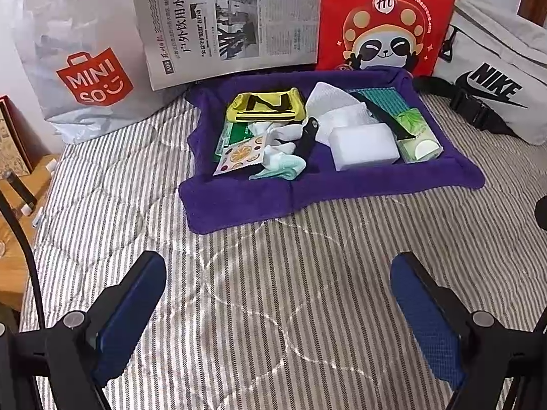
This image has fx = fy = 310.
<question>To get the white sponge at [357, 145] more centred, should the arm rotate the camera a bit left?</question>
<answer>no</answer>
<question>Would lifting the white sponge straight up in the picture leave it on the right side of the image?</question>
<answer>yes</answer>
